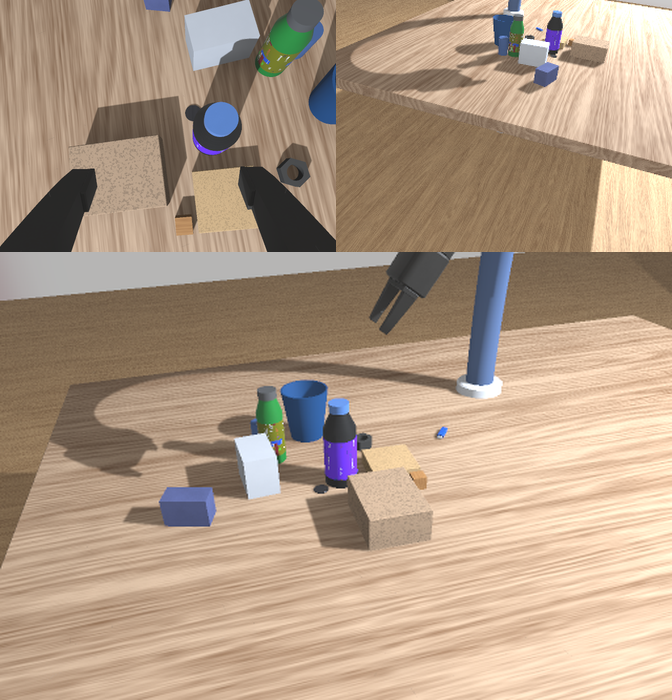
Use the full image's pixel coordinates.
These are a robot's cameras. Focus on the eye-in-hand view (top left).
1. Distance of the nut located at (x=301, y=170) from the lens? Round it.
Approximately 34 cm
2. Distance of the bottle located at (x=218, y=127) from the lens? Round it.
Approximately 24 cm
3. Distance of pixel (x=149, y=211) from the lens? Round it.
Approximately 36 cm
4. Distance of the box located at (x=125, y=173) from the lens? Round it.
Approximately 32 cm
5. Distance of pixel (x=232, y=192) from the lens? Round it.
Approximately 34 cm
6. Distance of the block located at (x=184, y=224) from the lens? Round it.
Approximately 34 cm
